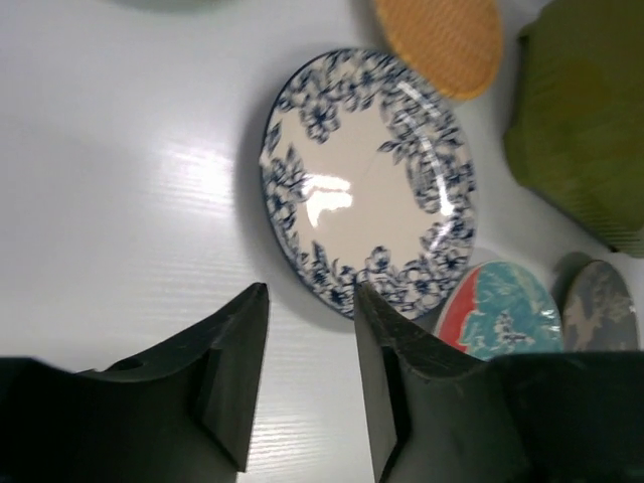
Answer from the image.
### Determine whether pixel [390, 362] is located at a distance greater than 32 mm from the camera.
yes

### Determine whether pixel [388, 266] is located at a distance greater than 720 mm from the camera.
no

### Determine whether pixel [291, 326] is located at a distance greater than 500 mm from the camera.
no

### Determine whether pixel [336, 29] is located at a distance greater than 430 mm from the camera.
no

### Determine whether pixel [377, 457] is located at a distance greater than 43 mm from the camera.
yes

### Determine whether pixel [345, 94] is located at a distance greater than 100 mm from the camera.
yes

